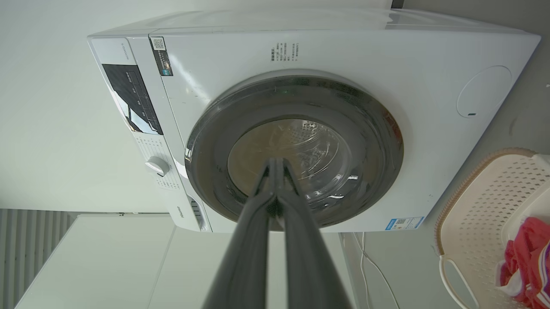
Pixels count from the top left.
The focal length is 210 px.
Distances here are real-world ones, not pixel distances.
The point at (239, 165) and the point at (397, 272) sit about 0.871 meters from each other.
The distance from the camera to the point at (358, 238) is 1.336 meters.
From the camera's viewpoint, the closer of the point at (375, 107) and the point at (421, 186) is the point at (375, 107).
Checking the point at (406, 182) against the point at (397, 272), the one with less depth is the point at (406, 182).
